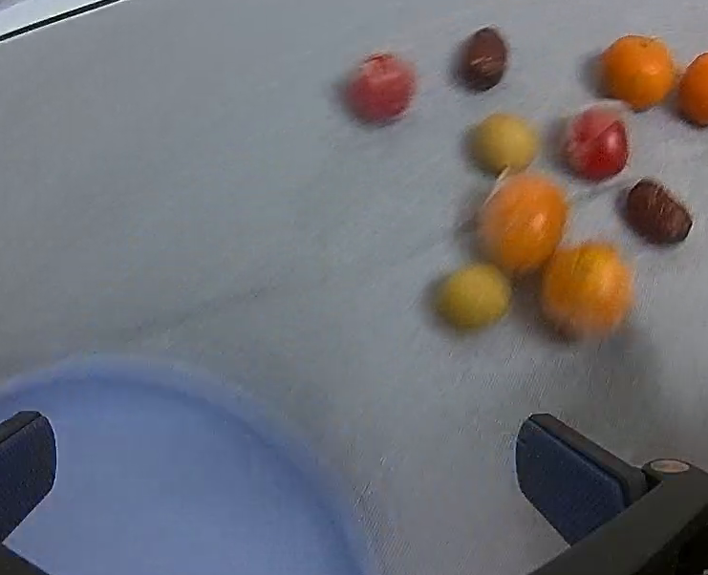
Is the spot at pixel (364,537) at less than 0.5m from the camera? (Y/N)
Y

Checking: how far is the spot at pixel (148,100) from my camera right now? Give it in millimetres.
around 337mm

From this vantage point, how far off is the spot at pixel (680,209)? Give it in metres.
around 0.289m

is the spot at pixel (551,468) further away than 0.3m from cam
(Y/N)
N

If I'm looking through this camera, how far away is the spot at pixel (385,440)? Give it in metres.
around 0.269m

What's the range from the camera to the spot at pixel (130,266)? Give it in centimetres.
around 30.1cm

